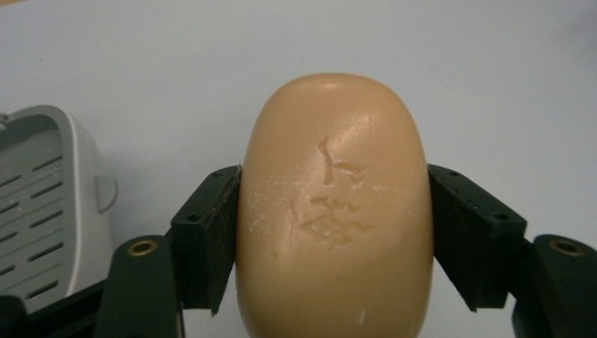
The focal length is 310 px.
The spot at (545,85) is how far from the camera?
~26.0 centimeters

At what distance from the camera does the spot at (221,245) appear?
~7.5 centimeters

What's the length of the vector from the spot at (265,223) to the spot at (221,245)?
~1.2 centimeters

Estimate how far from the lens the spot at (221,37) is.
~27.0 centimeters

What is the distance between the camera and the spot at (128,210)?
~18.3 centimeters

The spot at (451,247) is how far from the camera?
~7.9 centimeters

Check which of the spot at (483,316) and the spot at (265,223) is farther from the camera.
the spot at (483,316)

